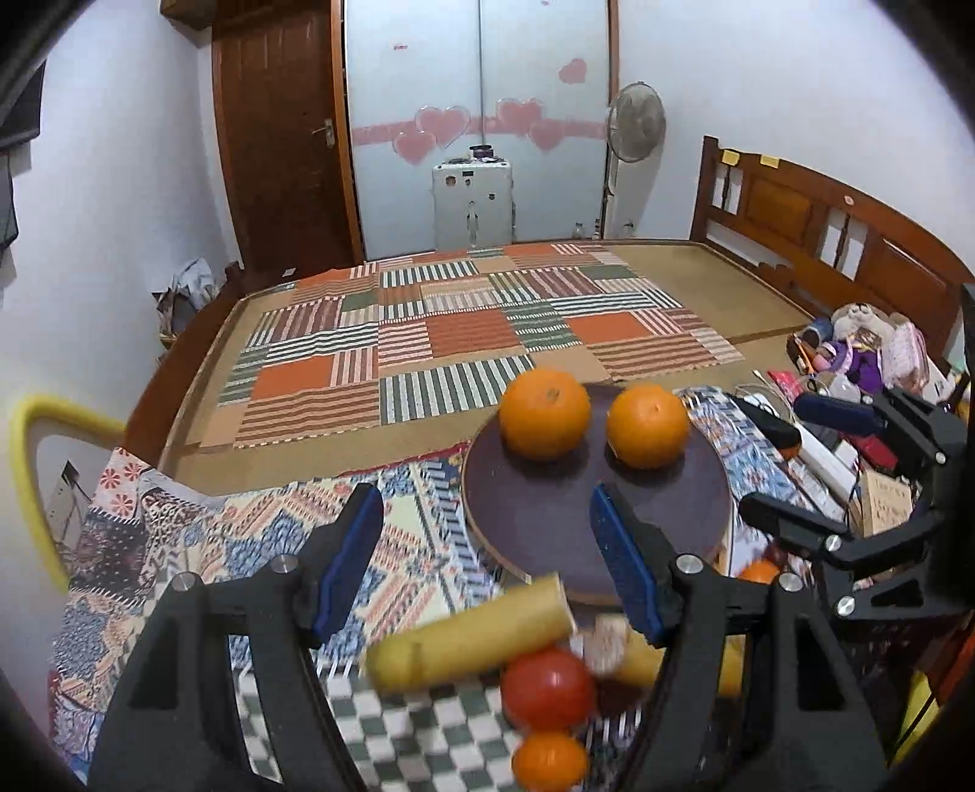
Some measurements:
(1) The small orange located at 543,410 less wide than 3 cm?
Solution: no
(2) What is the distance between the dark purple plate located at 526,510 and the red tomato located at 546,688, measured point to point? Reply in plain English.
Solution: Best guess: 12.9 cm.
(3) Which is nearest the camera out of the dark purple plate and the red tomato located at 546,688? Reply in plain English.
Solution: The red tomato is the nearer one.
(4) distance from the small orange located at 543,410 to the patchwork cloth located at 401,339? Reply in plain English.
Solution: About 59.7 cm.
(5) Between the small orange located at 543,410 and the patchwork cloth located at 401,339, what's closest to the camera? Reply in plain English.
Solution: The closer one is the small orange.
